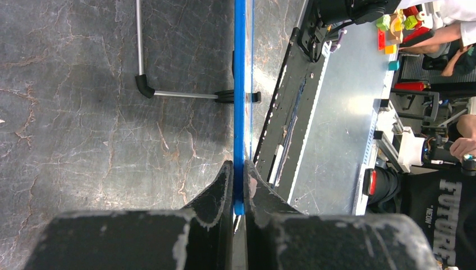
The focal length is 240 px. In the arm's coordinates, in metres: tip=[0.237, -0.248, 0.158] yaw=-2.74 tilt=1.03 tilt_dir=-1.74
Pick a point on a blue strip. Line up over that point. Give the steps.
Blue strip: at (238, 167)
Going straight down, the gripper lands at: (145, 145)
Offset right in the image: about -0.013 m, after correcting for the viewing angle (in raw pixels, the point is right of the landing spot)
Offset up in the image: about 0.003 m
Image right, in the arm's axes = (cos(yaw), sin(yaw)) = (cos(-2.74), sin(-2.74)) = (-0.920, -0.391)
Image up, in the arm's axes = (-sin(yaw), cos(yaw)) = (0.391, -0.920)
Move = offset right * image right + offset up * image up = -0.013 * (-0.920, -0.391) + 0.003 * (0.391, -0.920) = (0.013, 0.002) m
Target = tip + move = (0.237, -0.248) + (0.013, 0.002) = (0.250, -0.246) m
Length of the move = sqrt(0.013^2 + 0.002^2) = 0.013 m
Lined up before the move (within 0.02 m)? 0.013 < 0.02, so yes
